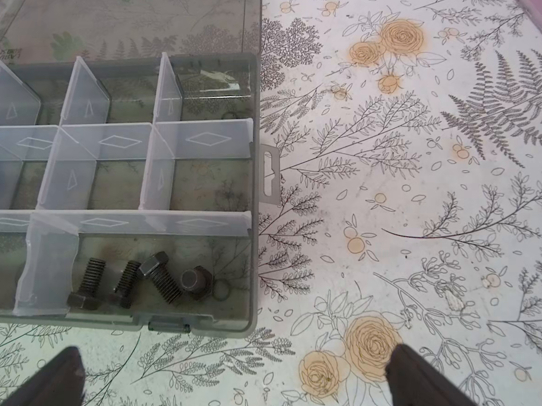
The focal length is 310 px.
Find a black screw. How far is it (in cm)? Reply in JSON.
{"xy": [154, 270], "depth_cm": 22.5}
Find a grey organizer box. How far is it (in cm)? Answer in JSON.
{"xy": [52, 166], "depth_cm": 22.5}
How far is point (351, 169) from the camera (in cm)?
26.2
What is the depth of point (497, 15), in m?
0.303
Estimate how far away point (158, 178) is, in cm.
23.5
